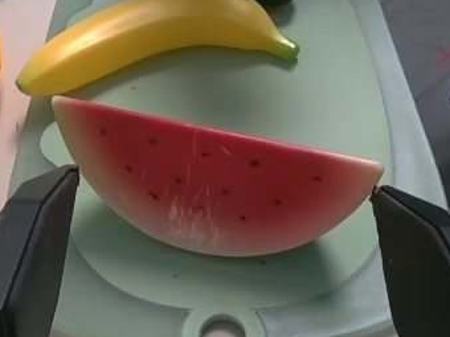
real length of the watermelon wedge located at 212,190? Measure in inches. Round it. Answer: 4 in
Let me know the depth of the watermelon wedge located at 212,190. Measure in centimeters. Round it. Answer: 20 cm
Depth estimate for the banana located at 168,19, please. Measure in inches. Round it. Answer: 11 in
